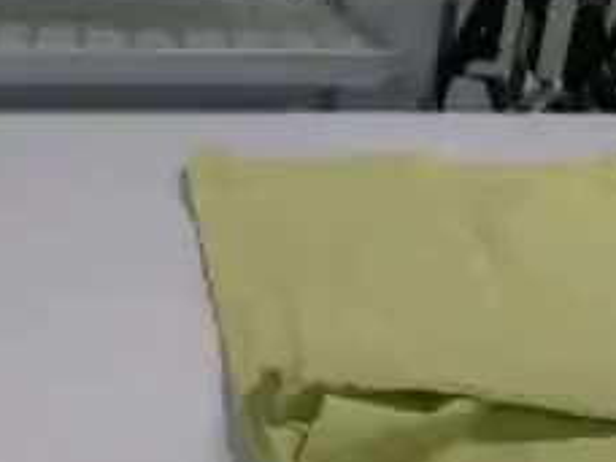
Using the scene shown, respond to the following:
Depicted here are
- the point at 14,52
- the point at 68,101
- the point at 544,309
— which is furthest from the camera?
the point at 68,101

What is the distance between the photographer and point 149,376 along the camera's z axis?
0.300m

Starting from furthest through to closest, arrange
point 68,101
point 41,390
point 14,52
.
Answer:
point 68,101
point 14,52
point 41,390

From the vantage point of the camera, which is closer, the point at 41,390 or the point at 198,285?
the point at 41,390

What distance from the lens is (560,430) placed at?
0.277 m

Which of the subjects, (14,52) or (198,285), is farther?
(14,52)

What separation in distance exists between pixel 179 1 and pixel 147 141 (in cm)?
79.9

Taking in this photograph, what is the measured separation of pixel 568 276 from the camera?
38.9 cm

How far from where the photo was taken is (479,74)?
4.307 feet

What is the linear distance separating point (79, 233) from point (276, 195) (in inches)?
3.86

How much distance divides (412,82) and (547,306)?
68.8cm

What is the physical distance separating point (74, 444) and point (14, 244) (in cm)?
15.1

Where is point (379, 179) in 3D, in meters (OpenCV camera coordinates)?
(0.036, -0.026, 0.470)

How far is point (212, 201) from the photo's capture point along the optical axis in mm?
429

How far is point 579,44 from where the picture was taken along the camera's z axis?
3.748 ft

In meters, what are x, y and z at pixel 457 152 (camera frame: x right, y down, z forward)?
(0.089, -0.046, 0.553)

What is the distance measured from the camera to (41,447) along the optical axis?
259 millimetres

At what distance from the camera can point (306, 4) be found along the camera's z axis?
51.75 inches

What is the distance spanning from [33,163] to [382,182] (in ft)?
0.618

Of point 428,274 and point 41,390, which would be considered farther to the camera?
point 428,274

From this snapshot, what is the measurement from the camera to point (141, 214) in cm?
42.8

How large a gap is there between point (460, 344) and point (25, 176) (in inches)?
9.97

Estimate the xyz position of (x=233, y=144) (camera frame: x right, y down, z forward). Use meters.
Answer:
(-0.045, -0.051, 0.534)
